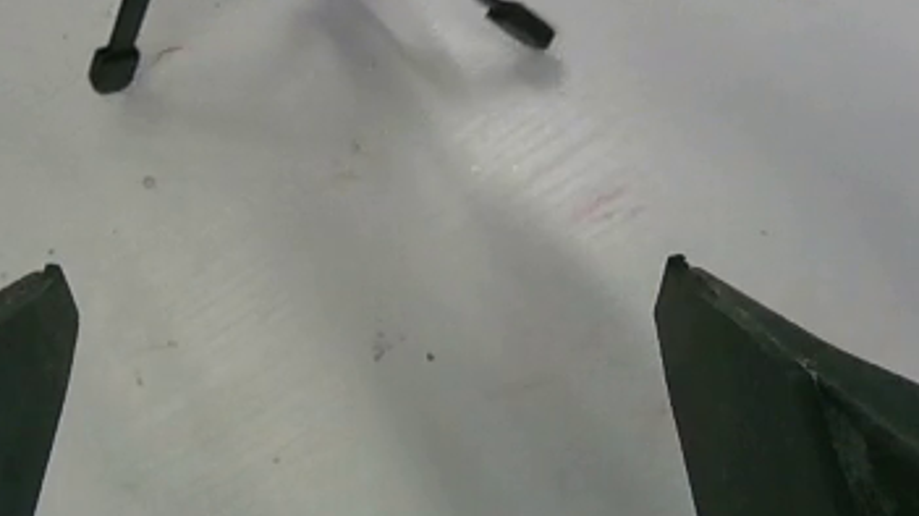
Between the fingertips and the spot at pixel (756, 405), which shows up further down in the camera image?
The spot at pixel (756, 405).
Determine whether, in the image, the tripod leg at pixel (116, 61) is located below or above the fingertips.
Above.
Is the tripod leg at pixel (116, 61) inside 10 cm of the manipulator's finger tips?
No.
